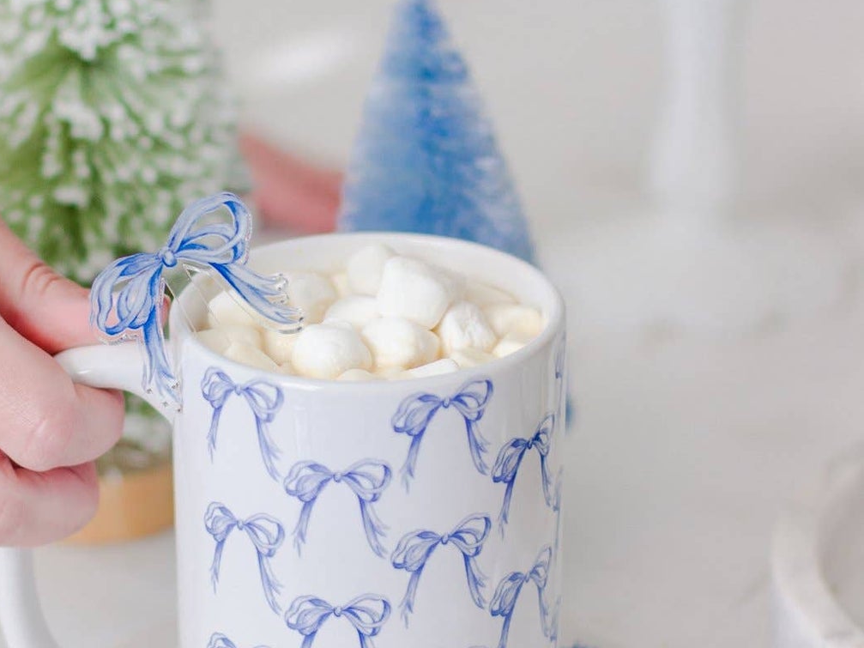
Find the distance between the blue bow charm at [153, 275] and the camera. A rough figure will do. Reply in plain English.
Answer:
Roughly 27 in.
Farther one, the white ceramic mug at [346, 577] or the surface at [672, 193]? Reply in plain English.
Answer:
I think the surface at [672, 193].
Can you estimate how far the white ceramic mug at [346, 577] is from the blue bow charm at [153, 275]? A rough figure will do. Reply in plain English.
Answer:
About 3 in.
How far is the surface at [137, 27] located from the surface at [672, 193]? A rough figure will do. Reply in plain English.
Answer:
I'd say 11 in.
